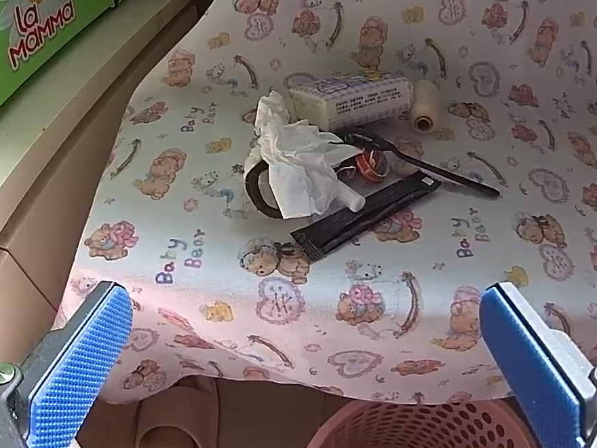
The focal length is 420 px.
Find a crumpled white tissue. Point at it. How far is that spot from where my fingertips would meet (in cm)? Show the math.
Where the fingertips would meet: pixel (303, 272), depth ≈ 13.1 cm
Crumpled white tissue: pixel (300, 163), depth ≈ 23.6 cm
Ahead = object depth - fingertip depth = 23.6 - 13.1 = 10.5 cm
Right of the fingertips ≈ -0.1 cm
Down from the fingertips ≈ -3.5 cm
Straight-line distance = √(ahead² + right² + down²) = √(10.5² + (-0.1)² + (-3.5)²) = 11.1 cm
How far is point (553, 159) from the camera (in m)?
0.292
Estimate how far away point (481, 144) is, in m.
0.303
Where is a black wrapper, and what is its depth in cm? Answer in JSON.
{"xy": [365, 217], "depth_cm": 24.1}
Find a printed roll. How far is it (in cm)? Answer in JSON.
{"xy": [351, 102], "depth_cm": 28.0}
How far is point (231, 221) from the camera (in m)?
0.244
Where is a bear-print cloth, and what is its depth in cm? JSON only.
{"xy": [477, 17], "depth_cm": 33.1}
